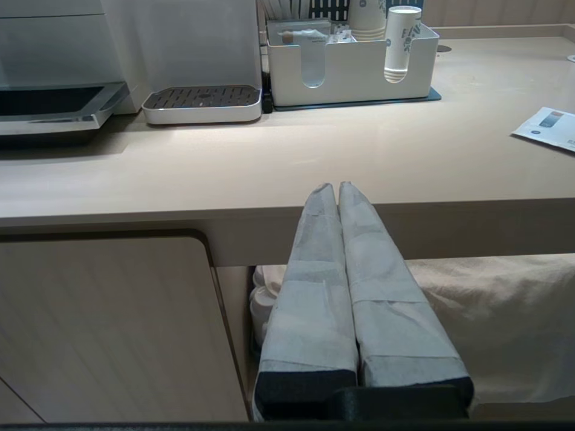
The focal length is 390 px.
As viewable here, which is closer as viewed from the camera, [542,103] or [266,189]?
[266,189]

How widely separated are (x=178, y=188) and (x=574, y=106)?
658mm

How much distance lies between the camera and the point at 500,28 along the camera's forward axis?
97.7 cm

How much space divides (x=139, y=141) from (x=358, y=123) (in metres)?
0.340

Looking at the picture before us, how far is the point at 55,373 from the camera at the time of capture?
0.690 metres

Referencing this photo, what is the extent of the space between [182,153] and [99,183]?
4.60 inches

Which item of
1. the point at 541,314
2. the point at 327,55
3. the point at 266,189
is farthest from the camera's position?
the point at 541,314

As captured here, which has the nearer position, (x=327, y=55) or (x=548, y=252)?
(x=548, y=252)

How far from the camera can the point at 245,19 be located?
0.627m

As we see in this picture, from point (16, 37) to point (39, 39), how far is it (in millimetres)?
31

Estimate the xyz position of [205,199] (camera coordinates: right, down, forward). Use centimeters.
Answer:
(-9.8, -1.9, 47.8)

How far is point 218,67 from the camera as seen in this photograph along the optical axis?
0.679 metres

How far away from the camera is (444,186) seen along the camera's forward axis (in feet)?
1.582

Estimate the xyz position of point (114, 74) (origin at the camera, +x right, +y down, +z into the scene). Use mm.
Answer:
(-272, -222, 631)

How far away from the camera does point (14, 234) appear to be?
497 mm

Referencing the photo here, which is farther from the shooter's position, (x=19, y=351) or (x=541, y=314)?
(x=541, y=314)

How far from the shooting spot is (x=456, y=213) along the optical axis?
46.6 centimetres

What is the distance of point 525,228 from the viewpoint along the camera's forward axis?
1.581 feet

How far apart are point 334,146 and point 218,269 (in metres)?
0.240

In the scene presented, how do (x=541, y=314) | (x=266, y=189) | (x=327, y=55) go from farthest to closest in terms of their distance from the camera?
(x=541, y=314)
(x=327, y=55)
(x=266, y=189)

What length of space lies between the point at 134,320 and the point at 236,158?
0.923 ft

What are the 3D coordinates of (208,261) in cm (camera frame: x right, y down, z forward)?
(-10.0, 5.8, 50.4)

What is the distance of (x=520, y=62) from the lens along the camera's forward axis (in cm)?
83.6
